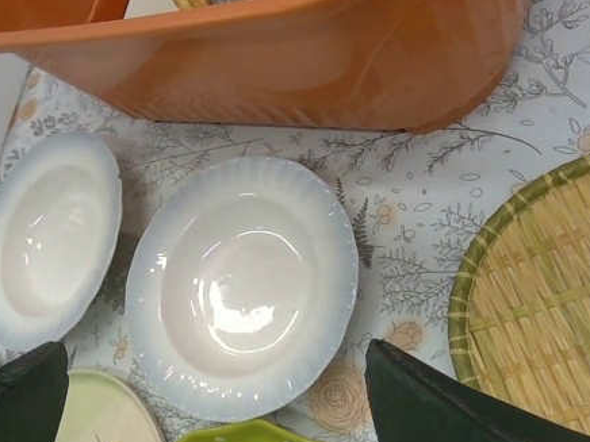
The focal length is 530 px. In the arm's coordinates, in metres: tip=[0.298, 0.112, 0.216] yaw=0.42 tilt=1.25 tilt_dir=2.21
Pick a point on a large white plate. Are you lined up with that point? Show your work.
Large white plate: pixel (242, 279)
Where the gripper would land if lowered straight down: (412, 405)
Offset right in the image ≈ -0.107 m
Offset up in the image ≈ 0.094 m
Image right, in the arm's axes = (cos(yaw), sin(yaw)) = (cos(0.42), sin(0.42)) = (0.913, 0.408)
Image up, in the arm's axes = (-sin(yaw), cos(yaw)) = (-0.408, 0.913)
Move = offset right × image right + offset up × image up = -0.107 × (0.913, 0.408) + 0.094 × (-0.408, 0.913) = (-0.136, 0.042) m
New position = tip + move = (0.298, 0.112) + (-0.136, 0.042) = (0.162, 0.154) m
Length of the move = √((-0.136)² + 0.042²) = 0.142 m
Lined up (within 0.02 m)? 0.142 ≥ 0.02, so no
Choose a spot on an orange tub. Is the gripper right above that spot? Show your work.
Orange tub: pixel (399, 42)
Where the gripper would land if lowered straight down: (412, 405)
Offset right in the image ≈ 0.042 m, after correcting for the viewing angle (in raw pixels, the point is left of the landing spot)
Offset up in the image ≈ 0.151 m
Image right, in the arm's axes = (cos(yaw), sin(yaw)) = (cos(0.42), sin(0.42)) = (0.913, 0.408)
Image up, in the arm's axes = (-sin(yaw), cos(yaw)) = (-0.408, 0.913)
Move = offset right × image right + offset up × image up = 0.042 × (0.913, 0.408) + 0.151 × (-0.408, 0.913) = (-0.023, 0.155) m
New position = tip + move = (0.298, 0.112) + (-0.023, 0.155) = (0.275, 0.267) m
Length of the move = √((-0.023)² + 0.155²) = 0.157 m
Lined up (within 0.02 m)? 0.157 ≥ 0.02, so no
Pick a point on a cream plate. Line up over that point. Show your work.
Cream plate: pixel (50, 225)
Where the gripper would land if lowered straight down: (412, 405)
Offset right in the image ≈ -0.325 m
Offset up in the image ≈ 0.188 m
Image right, in the arm's axes = (cos(yaw), sin(yaw)) = (cos(0.42), sin(0.42)) = (0.913, 0.408)
Image up, in the arm's axes = (-sin(yaw), cos(yaw)) = (-0.408, 0.913)
Move = offset right × image right + offset up × image up = -0.325 × (0.913, 0.408) + 0.188 × (-0.408, 0.913) = (-0.373, 0.039) m
New position = tip + move = (0.298, 0.112) + (-0.373, 0.039) = (-0.075, 0.151) m
Length of the move = √((-0.373)² + 0.039²) = 0.375 m
Lined up before moving (within 0.02 m)? 0.375 ≥ 0.02, so no
